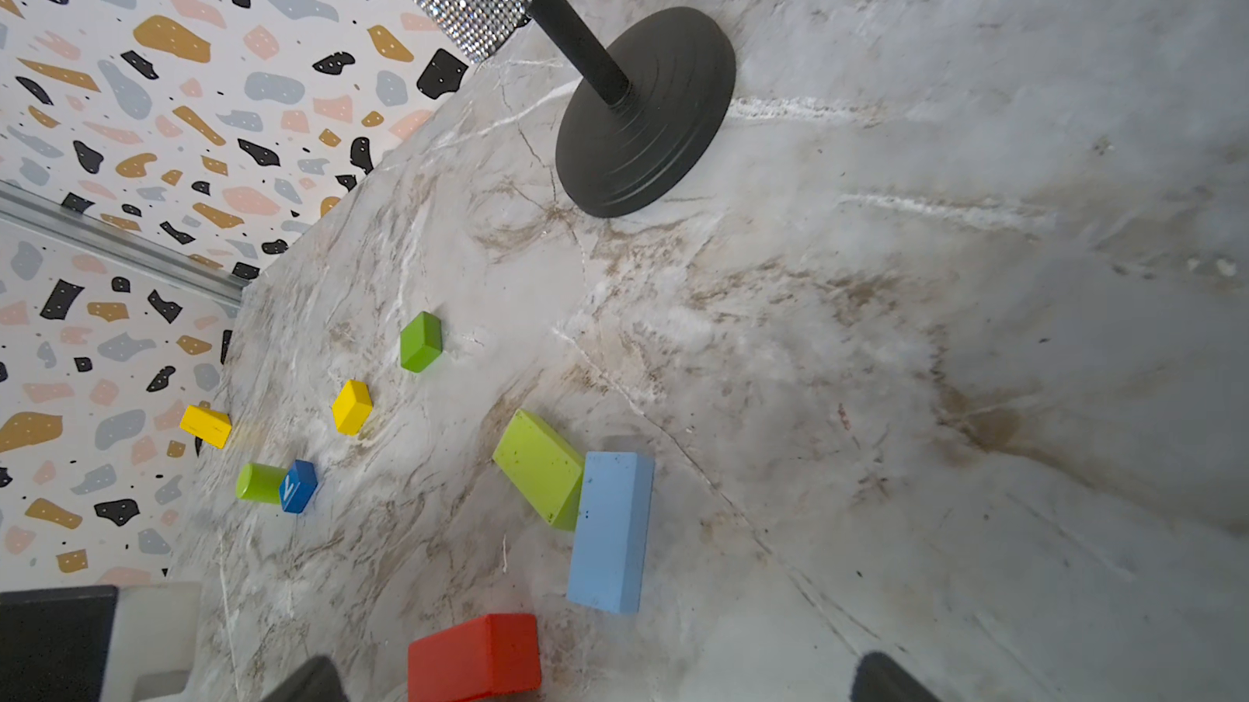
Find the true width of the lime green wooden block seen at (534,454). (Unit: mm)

34 millimetres.

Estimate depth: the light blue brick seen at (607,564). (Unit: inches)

8.4 inches.

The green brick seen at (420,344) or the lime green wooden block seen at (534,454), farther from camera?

The green brick.

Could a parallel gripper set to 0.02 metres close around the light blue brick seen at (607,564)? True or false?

False.

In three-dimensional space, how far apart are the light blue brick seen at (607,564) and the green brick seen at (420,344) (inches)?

8.5 inches.

